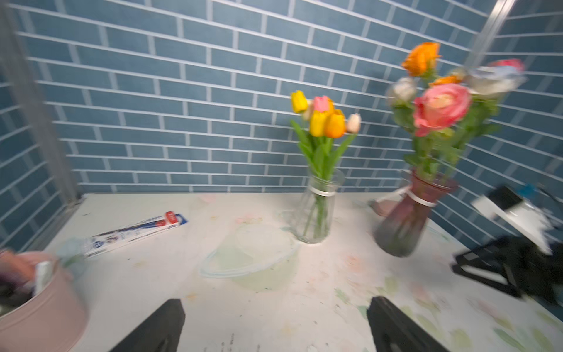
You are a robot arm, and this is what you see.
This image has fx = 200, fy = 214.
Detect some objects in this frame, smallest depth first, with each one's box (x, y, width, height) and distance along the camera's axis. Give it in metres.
tulip bouquet: [387, 43, 139, 140]; 0.316 m
tulip bouquet: [291, 91, 70, 152]; 0.371 m
toothpaste box: [84, 211, 104, 47]; 0.408 m
clear plastic lid: [200, 224, 99, 54]; 0.478 m
clear glass vase: [290, 170, 55, 73]; 0.494 m
pink glass vase: [374, 170, 84, 87]; 0.517 m

